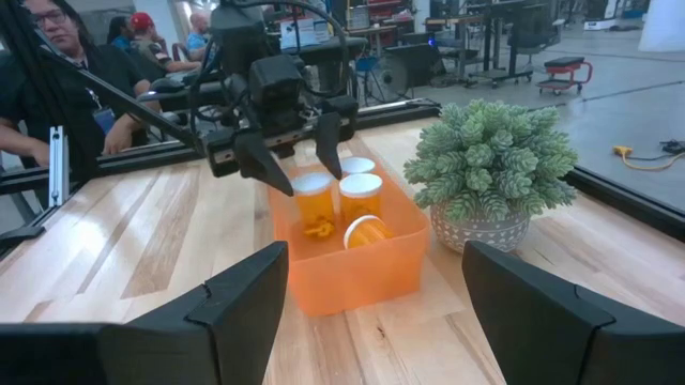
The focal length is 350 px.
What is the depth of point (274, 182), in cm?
36.4
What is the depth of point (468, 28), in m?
3.594
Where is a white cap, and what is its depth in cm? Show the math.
Location: (310, 183)
Edge pixels: (293, 190), (331, 177)
Size in pixels = sqrt((331 - 293)^2 + (190 - 177)^2) = 40 px
True size ≈ 4.3 cm
Depth = focal length * true size / size in pixels = 350 * 4.3 / 40 = 37.6 cm
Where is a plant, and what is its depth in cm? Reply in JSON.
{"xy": [493, 162], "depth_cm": 29.1}
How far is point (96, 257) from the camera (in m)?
0.420
